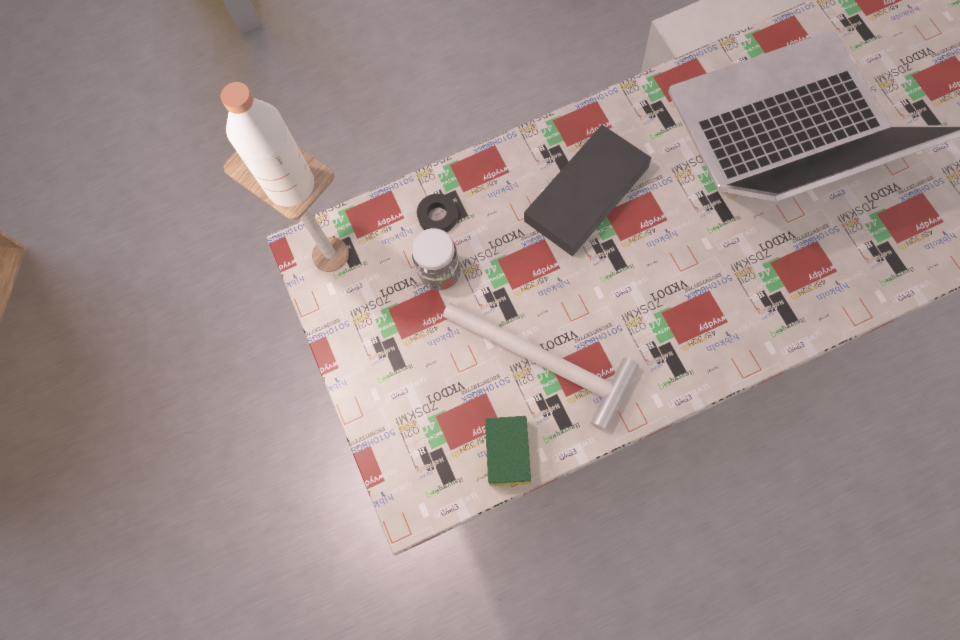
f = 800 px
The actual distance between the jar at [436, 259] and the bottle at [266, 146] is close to 1 foot.
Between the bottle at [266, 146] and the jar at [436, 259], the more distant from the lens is the jar.
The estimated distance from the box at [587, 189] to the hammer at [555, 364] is 1 foot.
